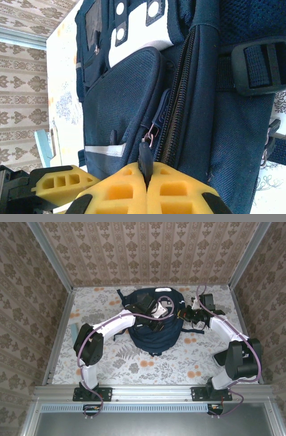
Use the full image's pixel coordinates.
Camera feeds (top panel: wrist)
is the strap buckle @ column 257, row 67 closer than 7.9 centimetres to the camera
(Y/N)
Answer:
N
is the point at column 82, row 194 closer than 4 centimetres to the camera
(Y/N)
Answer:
N
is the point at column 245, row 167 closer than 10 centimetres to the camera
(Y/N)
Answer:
N
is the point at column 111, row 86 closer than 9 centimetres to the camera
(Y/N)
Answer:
N
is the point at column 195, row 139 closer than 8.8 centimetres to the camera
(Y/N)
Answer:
N
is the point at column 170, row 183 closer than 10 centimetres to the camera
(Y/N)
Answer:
Y
